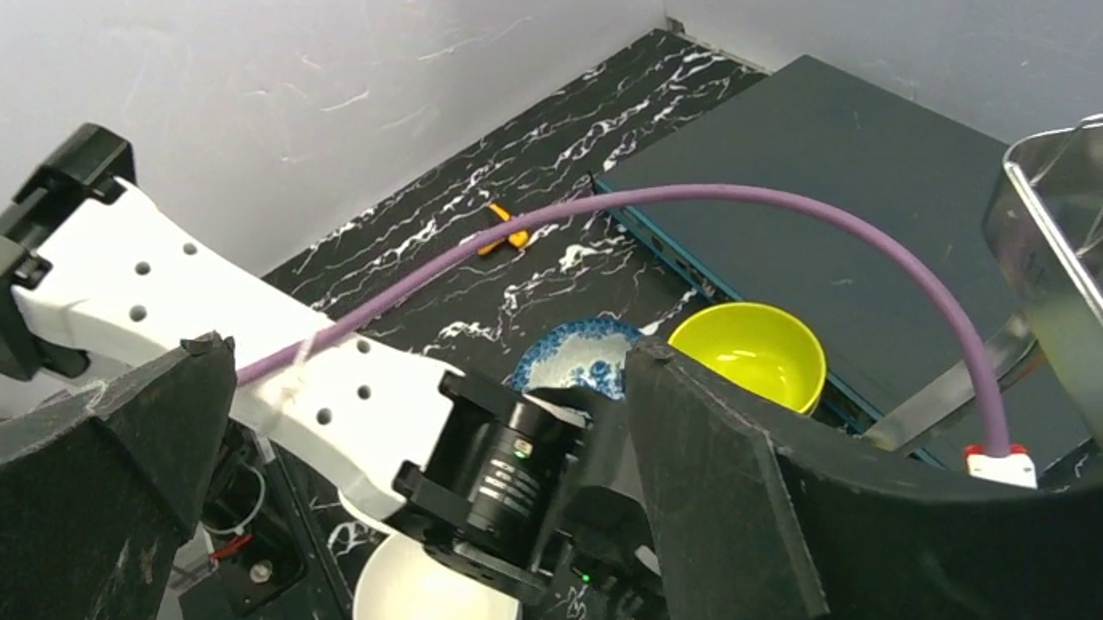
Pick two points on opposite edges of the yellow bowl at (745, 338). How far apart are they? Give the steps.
Real size ≈ 10.2 cm
Opposite edges: (695, 315), (824, 379)
Apparent size = √((824 − 695)² + (379 − 315)²) = 144 px
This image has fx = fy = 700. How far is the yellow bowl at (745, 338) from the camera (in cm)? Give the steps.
Distance from the camera = focal length × real size ÷ apparent size = 700 × 10.2 ÷ 144 = 49.6 cm
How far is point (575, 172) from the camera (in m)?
0.82
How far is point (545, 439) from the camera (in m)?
0.30
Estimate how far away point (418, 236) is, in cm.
82.9
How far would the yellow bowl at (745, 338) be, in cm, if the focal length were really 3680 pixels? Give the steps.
Distance from the camera = focal length × real size ÷ apparent size = 3680 × 10.2 ÷ 144 = 260.7 cm
